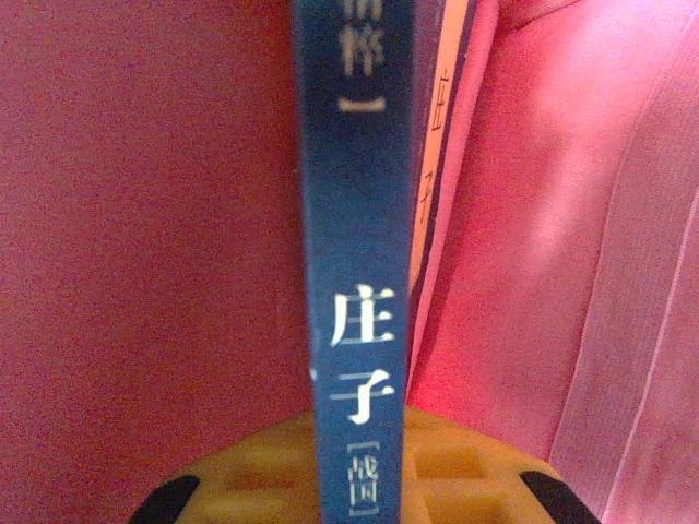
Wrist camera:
Work out how far the spot at x=315, y=15 is from the camera's viewpoint. Round it. Tell me briefly.
Looks like 4 centimeters.
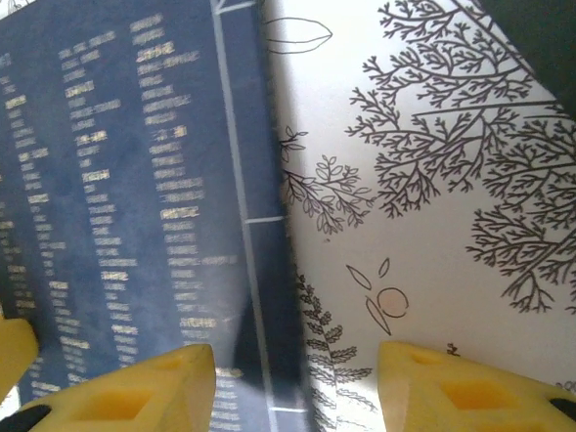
Work out how far the spot at x=15, y=258 is from the camera's viewpoint. Round it. Tell me briefly.
Looks like 14 centimeters.
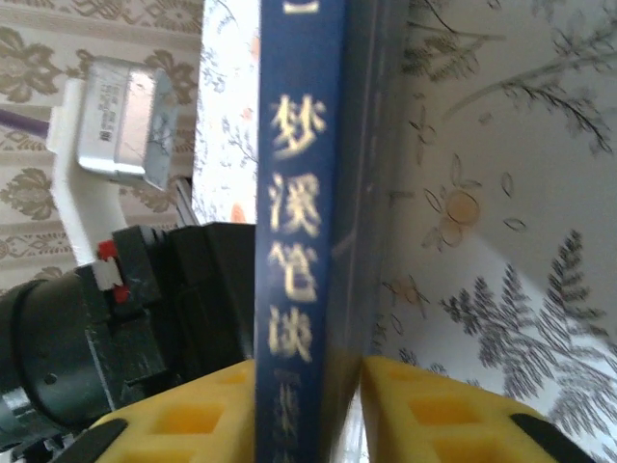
Work out how far the spot at x=567, y=313 is from the camera's viewpoint. Round it. Tell me briefly.
Looks like 10 centimeters.
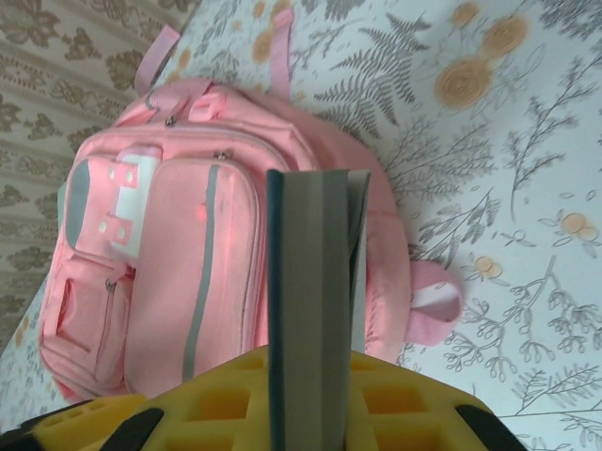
Work out how far the spot at x=249, y=113 is from the camera's viewpoint. Round it. Tell me briefly.
Looks like 32 centimeters.
